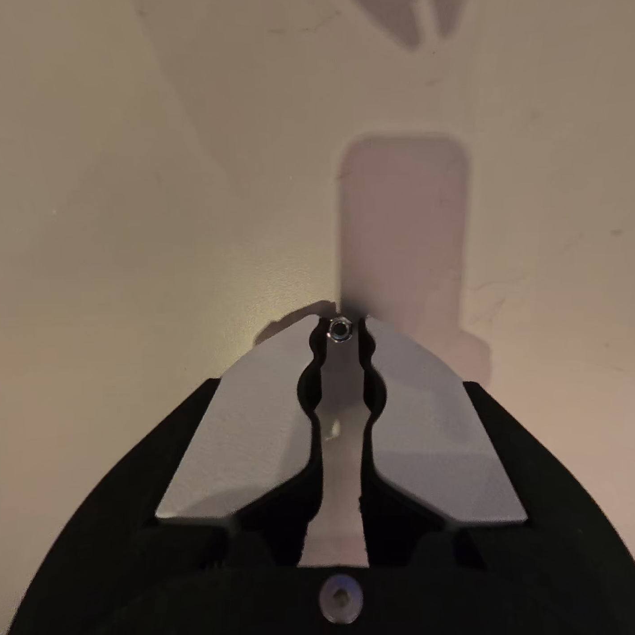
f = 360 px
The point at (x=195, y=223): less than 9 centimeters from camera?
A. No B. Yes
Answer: A. No
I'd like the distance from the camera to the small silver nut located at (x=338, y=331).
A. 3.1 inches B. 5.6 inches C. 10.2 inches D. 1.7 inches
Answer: B. 5.6 inches
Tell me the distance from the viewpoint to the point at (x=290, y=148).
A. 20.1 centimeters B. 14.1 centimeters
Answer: B. 14.1 centimeters
